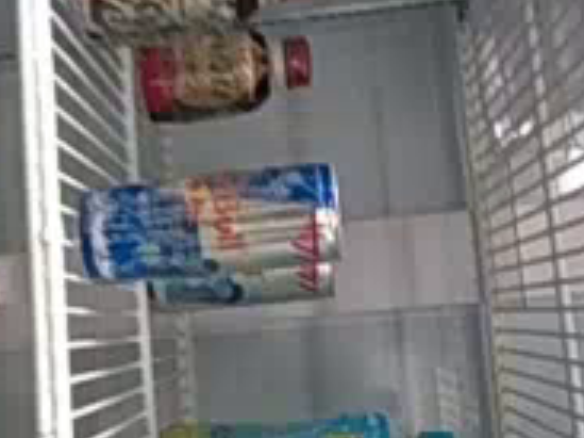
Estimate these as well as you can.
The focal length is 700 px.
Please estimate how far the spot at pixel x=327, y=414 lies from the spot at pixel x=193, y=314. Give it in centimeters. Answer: About 15.5 cm.
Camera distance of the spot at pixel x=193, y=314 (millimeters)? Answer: About 645 mm.
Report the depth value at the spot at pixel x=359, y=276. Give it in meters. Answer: About 0.640 m.
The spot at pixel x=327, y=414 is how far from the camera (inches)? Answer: About 25.2 in.
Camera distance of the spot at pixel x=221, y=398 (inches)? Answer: About 25.3 in.
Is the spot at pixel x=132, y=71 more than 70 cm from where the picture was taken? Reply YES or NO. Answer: NO.
